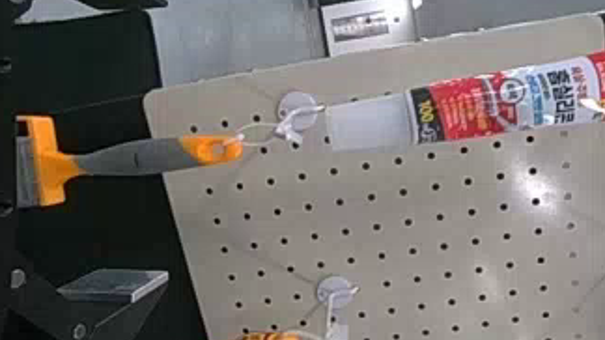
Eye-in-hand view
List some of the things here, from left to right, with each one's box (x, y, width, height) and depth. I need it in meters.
1. orange gray scraper: [17, 116, 226, 91]; 0.278 m
2. white suction cup hook: [274, 92, 51, 52]; 0.346 m
3. white suction cup hook: [317, 276, 42, 34]; 0.379 m

